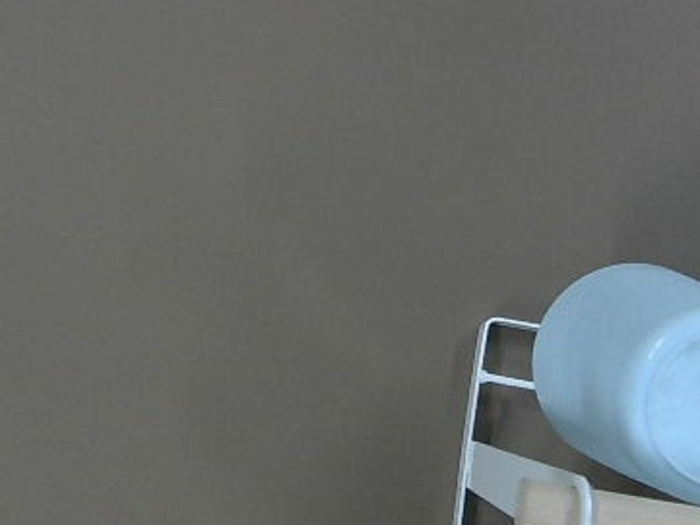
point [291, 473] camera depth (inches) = 15.7
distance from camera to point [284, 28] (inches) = 16.9
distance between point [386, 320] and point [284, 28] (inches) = 5.8
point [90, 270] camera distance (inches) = 16.1
